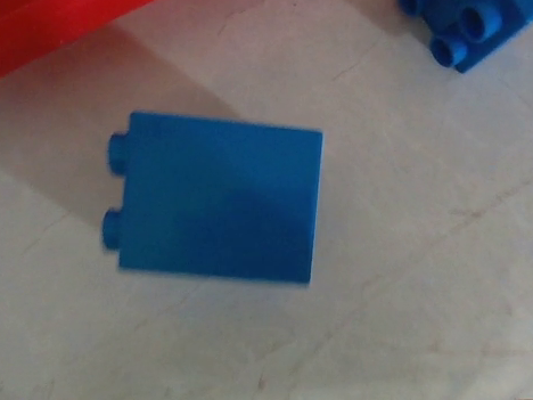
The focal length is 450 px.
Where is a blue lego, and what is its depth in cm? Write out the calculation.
Location: (218, 200)
Opposite edges: (124, 190), (317, 206)
Apparent span = √((317 - 124)² + (206 - 190)²) = 194 px
Actual span ≈ 3.8 cm
Depth = focal length · actual span / apparent span = 450 · 3.8 / 194 = 8.8 cm
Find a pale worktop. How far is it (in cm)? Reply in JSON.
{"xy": [445, 268], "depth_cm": 12.5}
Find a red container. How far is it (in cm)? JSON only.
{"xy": [13, 29], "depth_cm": 8.3}
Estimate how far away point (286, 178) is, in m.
0.089
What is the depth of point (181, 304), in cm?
11.9
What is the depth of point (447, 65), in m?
0.118
